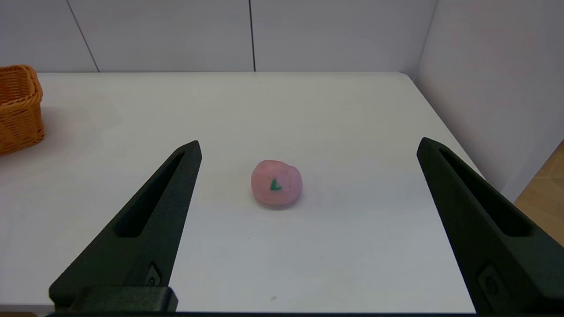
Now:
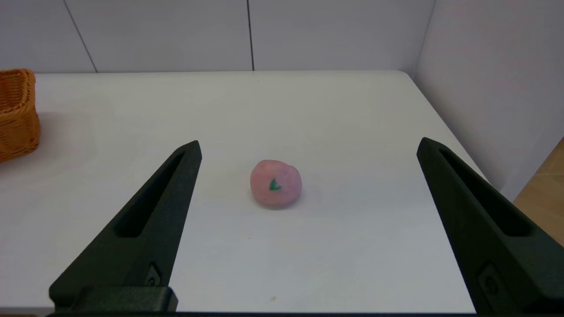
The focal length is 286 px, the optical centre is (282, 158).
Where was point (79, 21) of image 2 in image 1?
[82, 21]
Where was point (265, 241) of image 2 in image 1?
[265, 241]
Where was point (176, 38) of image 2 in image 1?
[178, 38]
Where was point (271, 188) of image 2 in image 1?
[272, 188]
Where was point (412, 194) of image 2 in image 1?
[412, 196]
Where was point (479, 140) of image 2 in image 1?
[479, 142]
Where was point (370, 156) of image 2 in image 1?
[370, 157]
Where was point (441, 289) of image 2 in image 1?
[441, 290]
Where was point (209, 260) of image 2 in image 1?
[210, 260]
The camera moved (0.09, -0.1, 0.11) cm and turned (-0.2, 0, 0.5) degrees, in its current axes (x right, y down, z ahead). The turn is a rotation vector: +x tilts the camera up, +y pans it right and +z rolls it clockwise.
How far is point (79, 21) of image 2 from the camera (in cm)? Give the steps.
Match in image 1: (82, 21)
Lens distortion: small
Corrected for the turn = (82, 21) rotated by (0.2, 0, -0.5) degrees = (80, 22)
Parallax in x = 80 - 79 = 1 px, too small to triangulate
Estimated depth ~ 59.1 cm
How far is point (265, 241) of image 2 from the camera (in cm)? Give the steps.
Match in image 1: (265, 241)
Lens distortion: small
Corrected for the turn = (265, 241) rotated by (0.2, 0, -0.5) degrees = (266, 240)
Parallax in x = 266 - 265 = 1 px, too small to triangulate
Estimated depth ~ 30.9 cm
